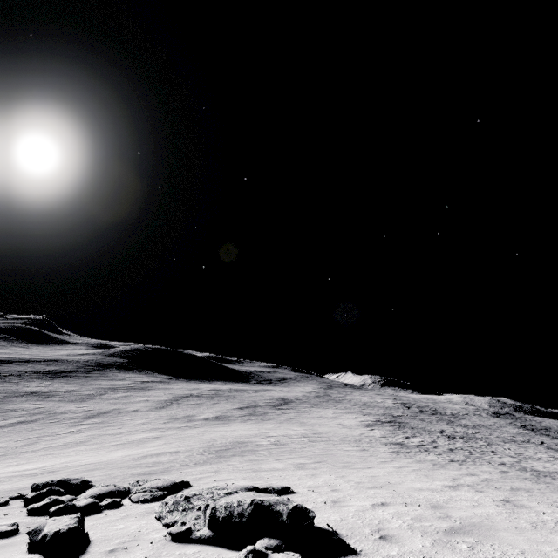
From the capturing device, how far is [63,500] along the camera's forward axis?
729 centimetres

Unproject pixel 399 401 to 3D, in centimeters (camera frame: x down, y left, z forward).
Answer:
(3156, -3111, 7188)

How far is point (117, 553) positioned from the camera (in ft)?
13.8

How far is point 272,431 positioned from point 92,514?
2322 cm

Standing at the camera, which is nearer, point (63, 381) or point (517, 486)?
point (517, 486)

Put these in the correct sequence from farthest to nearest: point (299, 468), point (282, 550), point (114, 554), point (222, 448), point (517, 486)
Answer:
point (222, 448) → point (299, 468) → point (517, 486) → point (114, 554) → point (282, 550)

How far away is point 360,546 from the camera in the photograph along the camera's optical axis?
13.4ft

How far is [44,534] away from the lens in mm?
4449

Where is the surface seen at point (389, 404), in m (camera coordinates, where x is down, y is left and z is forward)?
(28.76, -25.35, 64.12)

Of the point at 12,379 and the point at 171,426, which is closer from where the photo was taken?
the point at 171,426

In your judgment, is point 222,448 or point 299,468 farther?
point 222,448

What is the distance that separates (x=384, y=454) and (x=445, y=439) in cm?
1728

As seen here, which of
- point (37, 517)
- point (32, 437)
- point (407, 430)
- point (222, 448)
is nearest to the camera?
point (37, 517)

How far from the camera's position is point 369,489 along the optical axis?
8.03 metres

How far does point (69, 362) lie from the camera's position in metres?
79.8

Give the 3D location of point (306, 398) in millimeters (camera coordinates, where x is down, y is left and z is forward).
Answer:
(26260, -6060, 61562)

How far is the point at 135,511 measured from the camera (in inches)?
257

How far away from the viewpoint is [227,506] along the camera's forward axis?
4.67 metres

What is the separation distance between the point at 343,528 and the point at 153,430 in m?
28.9

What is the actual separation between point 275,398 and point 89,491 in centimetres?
5282

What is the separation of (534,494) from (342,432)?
2285 cm

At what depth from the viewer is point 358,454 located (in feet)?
53.9

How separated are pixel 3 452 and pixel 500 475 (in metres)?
32.6
